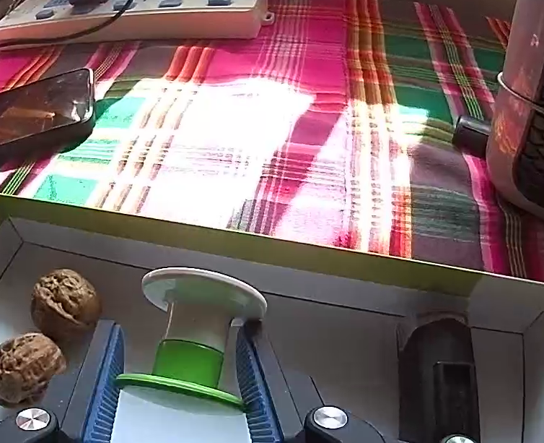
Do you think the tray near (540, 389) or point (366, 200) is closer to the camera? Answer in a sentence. Of the tray near (540, 389) and point (366, 200), the lower depth value goes to the tray near (540, 389).
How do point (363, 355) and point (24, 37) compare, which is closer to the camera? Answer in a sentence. Between point (363, 355) and point (24, 37), the one more in the foreground is point (363, 355).
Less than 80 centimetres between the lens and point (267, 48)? yes
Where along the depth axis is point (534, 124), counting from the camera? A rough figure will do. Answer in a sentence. The distance from the camera to point (534, 124) comes out to 17 centimetres.
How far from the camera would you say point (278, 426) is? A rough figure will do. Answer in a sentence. The camera sees point (278, 426) at a depth of 8 centimetres.
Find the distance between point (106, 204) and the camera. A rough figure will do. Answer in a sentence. Point (106, 204) is at a depth of 21 centimetres.
